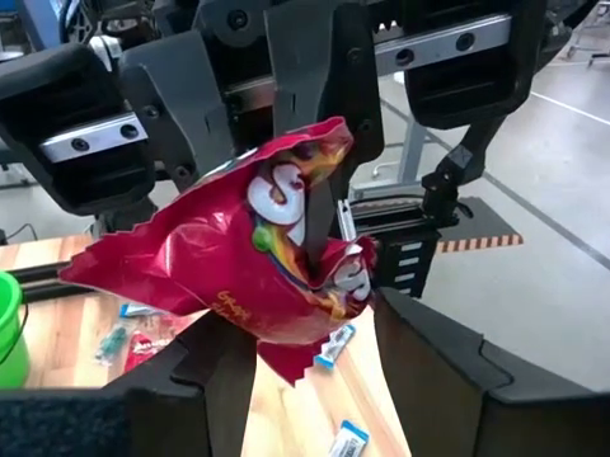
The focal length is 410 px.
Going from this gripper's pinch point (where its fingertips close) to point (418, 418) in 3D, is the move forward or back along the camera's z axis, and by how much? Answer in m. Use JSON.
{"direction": "back", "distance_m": 0.029}

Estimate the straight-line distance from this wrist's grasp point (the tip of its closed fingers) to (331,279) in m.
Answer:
0.03

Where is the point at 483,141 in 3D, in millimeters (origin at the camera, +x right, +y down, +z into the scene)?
(310, -152, 736)

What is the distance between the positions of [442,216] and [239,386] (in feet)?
2.69

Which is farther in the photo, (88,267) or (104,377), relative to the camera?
(104,377)

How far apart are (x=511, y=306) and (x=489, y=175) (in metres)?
1.30

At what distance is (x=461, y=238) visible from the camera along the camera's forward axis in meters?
2.26

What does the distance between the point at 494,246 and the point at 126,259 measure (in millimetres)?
2397

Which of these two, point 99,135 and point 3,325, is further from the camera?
point 3,325

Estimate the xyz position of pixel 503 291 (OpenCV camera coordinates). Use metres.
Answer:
(0.912, 0.290, 1.943)

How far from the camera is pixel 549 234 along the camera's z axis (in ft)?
7.66

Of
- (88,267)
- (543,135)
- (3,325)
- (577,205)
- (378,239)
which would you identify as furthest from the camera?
(543,135)

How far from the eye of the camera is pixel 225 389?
0.07 m

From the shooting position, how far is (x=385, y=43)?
5.43 inches

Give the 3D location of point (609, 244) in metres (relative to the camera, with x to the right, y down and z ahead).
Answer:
(1.616, 0.085, 2.270)

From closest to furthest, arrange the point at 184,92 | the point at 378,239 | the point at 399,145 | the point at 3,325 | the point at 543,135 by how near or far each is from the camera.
1. the point at 184,92
2. the point at 3,325
3. the point at 378,239
4. the point at 399,145
5. the point at 543,135

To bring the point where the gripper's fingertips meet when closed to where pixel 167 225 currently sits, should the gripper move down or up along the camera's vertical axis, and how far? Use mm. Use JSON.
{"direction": "up", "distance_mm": 21}

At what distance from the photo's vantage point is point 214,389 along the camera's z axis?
0.06 meters

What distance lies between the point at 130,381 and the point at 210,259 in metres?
0.02

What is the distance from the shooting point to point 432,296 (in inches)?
74.79

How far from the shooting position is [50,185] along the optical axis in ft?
0.50

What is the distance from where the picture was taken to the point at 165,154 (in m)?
0.14

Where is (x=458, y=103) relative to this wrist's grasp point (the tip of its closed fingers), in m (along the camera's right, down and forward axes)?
(0.054, -0.067, 0.049)

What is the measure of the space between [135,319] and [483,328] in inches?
60.37

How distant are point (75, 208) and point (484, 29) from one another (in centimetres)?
16.4

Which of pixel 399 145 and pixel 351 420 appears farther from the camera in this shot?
pixel 399 145

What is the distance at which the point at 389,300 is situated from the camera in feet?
0.32
